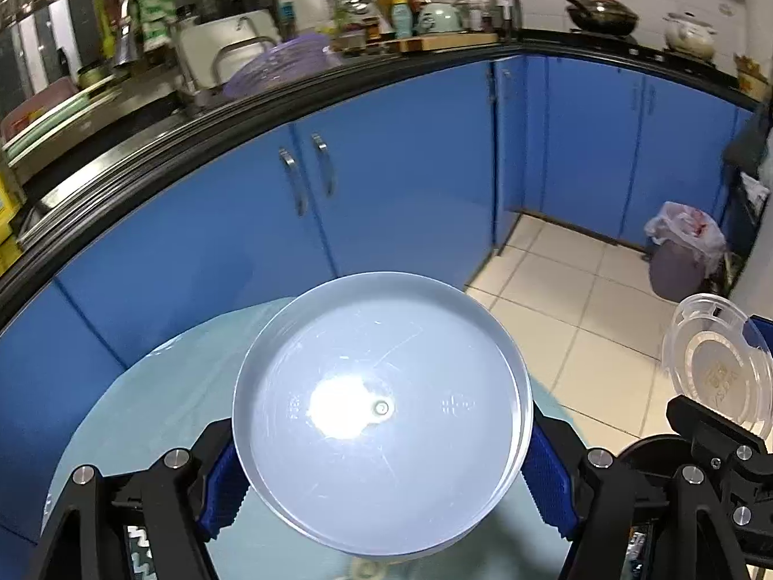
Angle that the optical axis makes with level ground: 40 degrees
